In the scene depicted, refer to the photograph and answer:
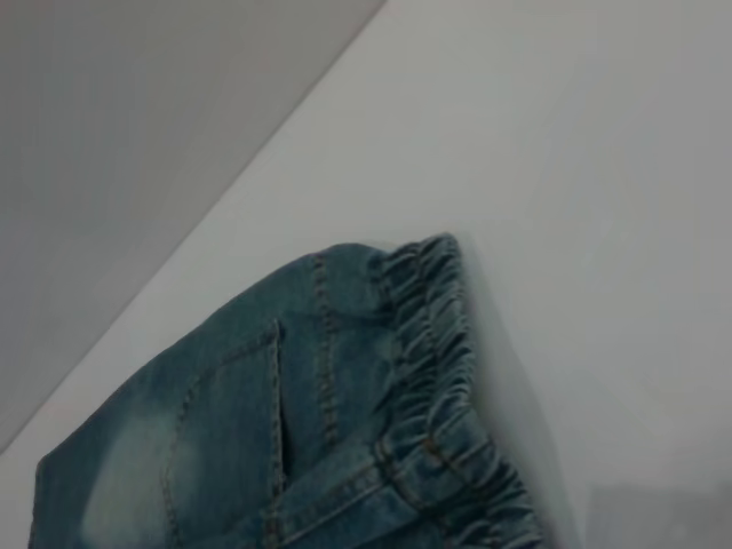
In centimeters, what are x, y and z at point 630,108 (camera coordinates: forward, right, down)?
(28.4, 10.5, -6.8)

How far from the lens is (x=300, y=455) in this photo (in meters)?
0.36

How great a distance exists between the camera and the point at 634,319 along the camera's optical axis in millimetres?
253

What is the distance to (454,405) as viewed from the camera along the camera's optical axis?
26.2 centimetres

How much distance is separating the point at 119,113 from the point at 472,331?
0.30 meters

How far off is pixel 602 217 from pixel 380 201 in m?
0.15

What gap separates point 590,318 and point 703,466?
67 millimetres

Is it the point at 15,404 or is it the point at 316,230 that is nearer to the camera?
the point at 316,230

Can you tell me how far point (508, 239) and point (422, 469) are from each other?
110 mm

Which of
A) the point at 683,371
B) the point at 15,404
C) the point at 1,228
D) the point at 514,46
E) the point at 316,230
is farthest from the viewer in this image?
the point at 15,404

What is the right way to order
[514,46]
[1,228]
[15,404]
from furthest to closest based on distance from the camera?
[15,404], [1,228], [514,46]

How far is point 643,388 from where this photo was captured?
242 mm

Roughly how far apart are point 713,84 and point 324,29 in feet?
0.90

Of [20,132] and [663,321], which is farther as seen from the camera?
[20,132]

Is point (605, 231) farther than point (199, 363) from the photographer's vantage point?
No

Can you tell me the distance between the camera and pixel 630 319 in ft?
0.83

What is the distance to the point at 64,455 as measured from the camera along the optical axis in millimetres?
596

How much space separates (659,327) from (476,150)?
0.14 m

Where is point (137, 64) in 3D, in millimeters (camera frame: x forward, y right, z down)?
(445, -150, -135)

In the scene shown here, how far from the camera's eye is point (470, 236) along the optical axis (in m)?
0.33

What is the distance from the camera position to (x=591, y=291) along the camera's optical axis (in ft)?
0.89

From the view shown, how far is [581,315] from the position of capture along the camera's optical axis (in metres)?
0.27

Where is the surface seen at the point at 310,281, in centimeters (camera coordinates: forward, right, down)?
(39.6, -3.6, 0.3)
